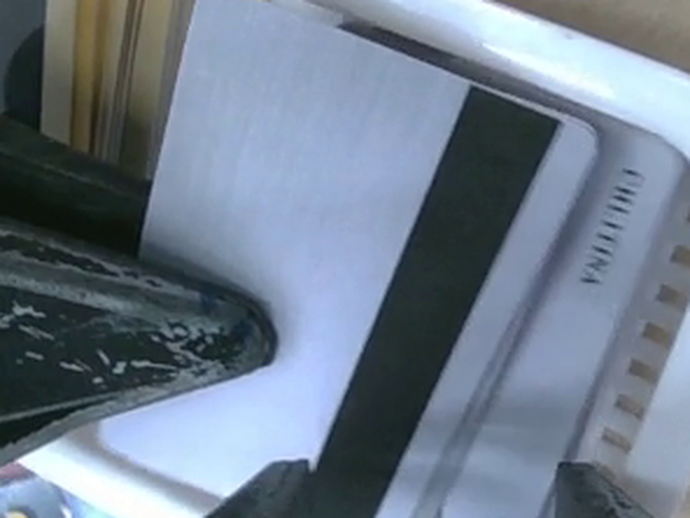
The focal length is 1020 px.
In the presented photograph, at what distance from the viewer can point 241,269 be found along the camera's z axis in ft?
0.494

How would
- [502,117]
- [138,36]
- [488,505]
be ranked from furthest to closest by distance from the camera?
[138,36] → [488,505] → [502,117]

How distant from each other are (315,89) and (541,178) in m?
0.032

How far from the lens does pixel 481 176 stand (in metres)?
0.136

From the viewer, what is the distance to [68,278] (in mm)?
137

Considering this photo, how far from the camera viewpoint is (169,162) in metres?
0.146

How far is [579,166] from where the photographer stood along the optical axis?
13.2 centimetres

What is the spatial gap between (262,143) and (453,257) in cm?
3.1

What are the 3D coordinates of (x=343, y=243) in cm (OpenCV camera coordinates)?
(0.0, -0.2, 14.5)

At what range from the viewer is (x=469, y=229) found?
0.140m

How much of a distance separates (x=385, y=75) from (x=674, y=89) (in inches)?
1.46

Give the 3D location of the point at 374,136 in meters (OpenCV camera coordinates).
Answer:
(0.004, -0.016, 0.138)

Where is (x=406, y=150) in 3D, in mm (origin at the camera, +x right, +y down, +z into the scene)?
(9, -14, 137)

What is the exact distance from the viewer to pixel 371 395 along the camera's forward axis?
154 mm

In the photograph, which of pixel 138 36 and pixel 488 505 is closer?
pixel 488 505

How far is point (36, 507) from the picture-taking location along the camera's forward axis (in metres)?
0.248

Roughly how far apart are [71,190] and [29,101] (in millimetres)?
48

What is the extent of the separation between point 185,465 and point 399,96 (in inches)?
3.05

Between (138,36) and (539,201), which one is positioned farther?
(138,36)

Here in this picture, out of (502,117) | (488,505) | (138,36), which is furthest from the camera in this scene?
(138,36)

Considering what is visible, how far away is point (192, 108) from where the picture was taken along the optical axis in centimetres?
14.2
